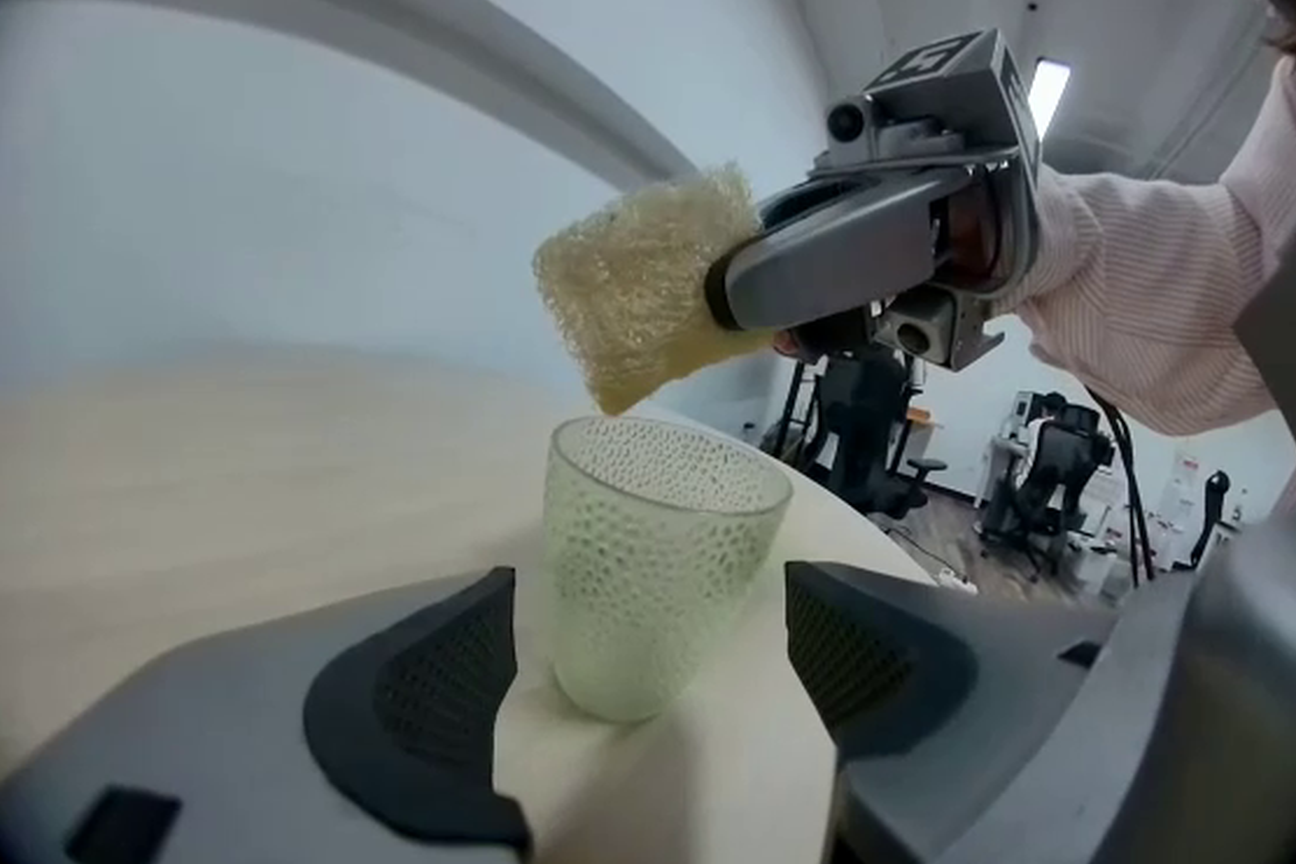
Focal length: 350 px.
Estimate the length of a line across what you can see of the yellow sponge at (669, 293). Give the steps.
Actual size ≈ 5.7 cm
Edge pixels: (624, 197), (703, 366)
Size in pixels = √((703 - 624)² + (366 - 197)²) = 187 px
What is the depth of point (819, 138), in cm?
177.9
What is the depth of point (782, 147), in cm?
142.3
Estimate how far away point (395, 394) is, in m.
0.383
